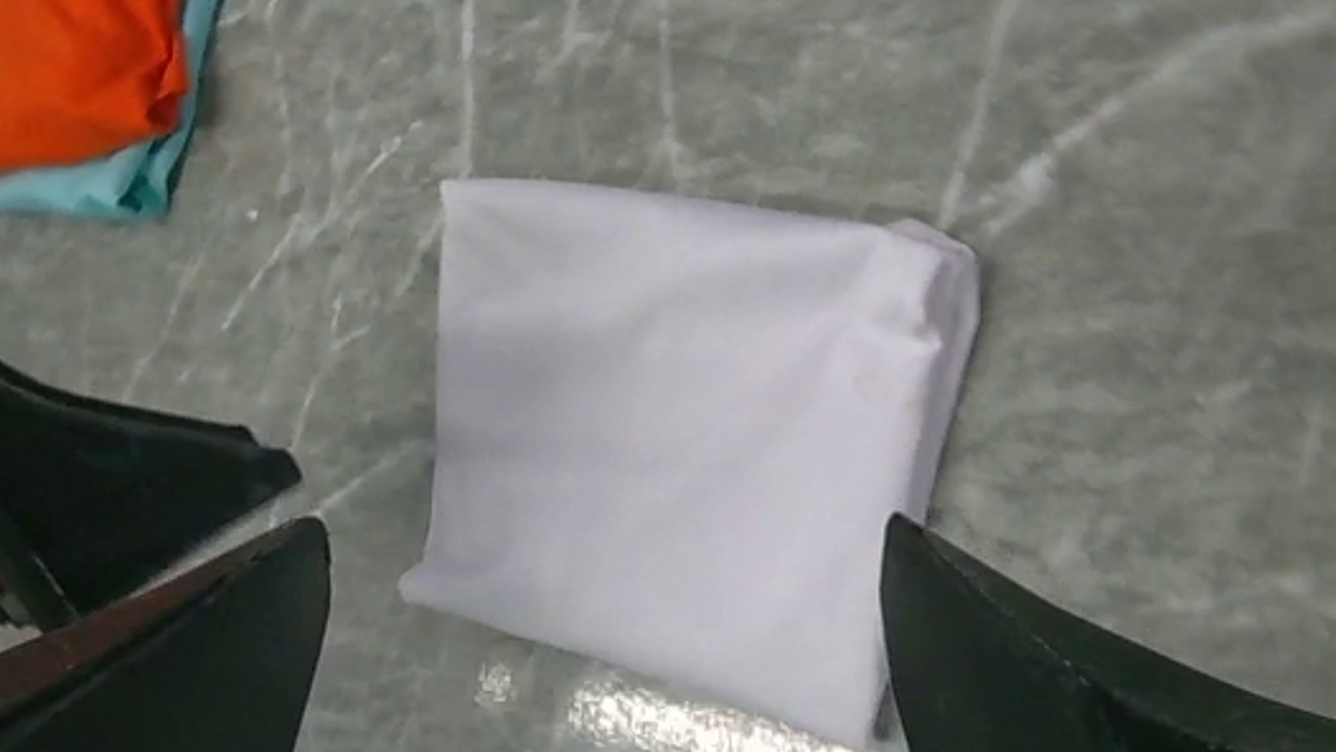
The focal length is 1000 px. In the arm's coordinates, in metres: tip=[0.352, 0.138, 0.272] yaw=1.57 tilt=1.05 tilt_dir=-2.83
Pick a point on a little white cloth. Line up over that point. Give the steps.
Little white cloth: pixel (697, 395)
Going straight down, the gripper lands at: (946, 528)
Gap right in the image ≈ -0.090 m
Gap up in the image ≈ 0.053 m
Image right, in the arm's axes = (cos(yaw), sin(yaw)) = (cos(1.57), sin(1.57)) = (0.001, 1.000)
Image up, in the arm's axes = (-sin(yaw), cos(yaw)) = (-1.000, 0.001)
Move = gap right · image right + gap up · image up = -0.090 · (0.001, 1.000) + 0.053 · (-1.000, 0.001) = (-0.053, -0.090) m
Target = tip + move = (0.352, 0.138) + (-0.053, -0.090) = (0.299, 0.048) m
Length of the move = √((-0.053)² + (-0.090)²) = 0.104 m
Already lined up (within 0.02 m)? 0.104 ≥ 0.02, so no
